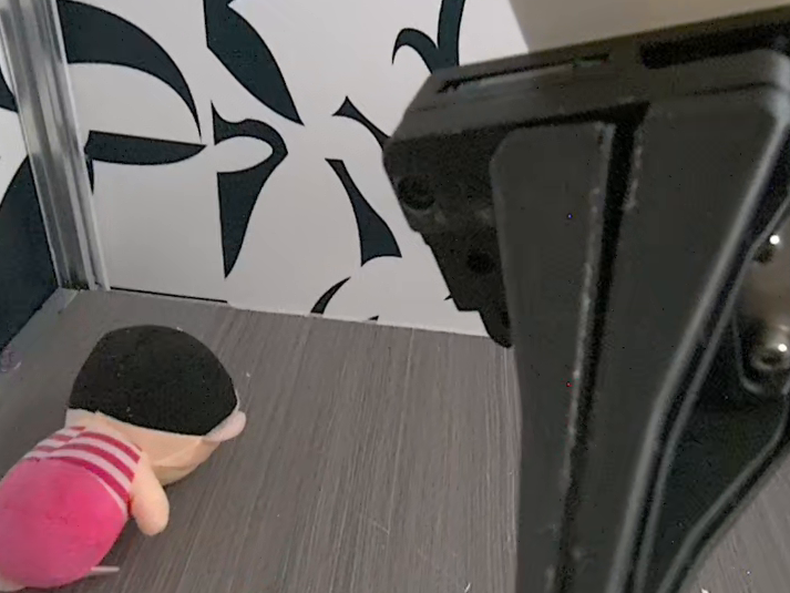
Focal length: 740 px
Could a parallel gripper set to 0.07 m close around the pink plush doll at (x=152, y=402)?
No.

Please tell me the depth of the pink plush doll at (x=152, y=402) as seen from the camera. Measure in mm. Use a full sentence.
The camera is separated from the pink plush doll at (x=152, y=402) by 498 mm.

